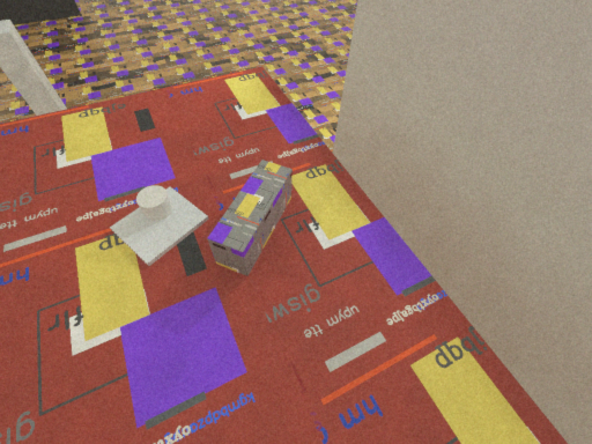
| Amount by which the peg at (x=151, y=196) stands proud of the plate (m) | 0.036 |
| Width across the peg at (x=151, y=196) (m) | 0.049 |
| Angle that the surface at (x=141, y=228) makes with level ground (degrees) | 0 |
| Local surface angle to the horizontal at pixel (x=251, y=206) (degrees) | 0 |
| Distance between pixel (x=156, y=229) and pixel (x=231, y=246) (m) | 0.173 |
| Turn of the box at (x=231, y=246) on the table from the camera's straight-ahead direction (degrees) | 20 |
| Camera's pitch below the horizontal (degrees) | 54 |
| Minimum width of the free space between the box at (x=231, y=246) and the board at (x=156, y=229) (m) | 0.058 |
